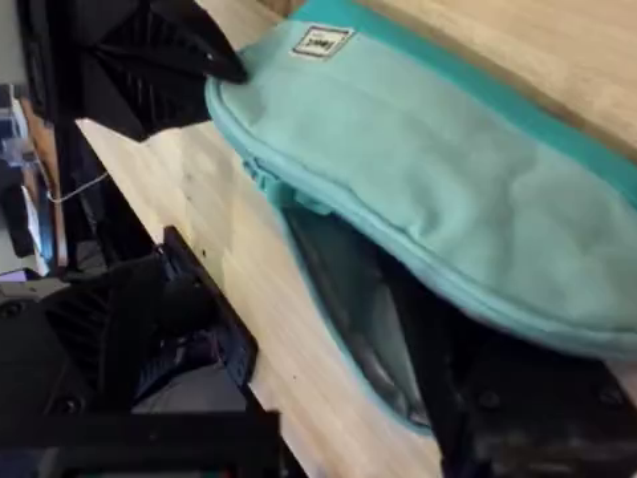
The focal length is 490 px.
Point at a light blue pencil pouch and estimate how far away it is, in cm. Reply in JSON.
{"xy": [406, 159], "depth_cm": 17.1}
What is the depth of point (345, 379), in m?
0.363
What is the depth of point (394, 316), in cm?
21.3
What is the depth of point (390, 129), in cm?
18.3
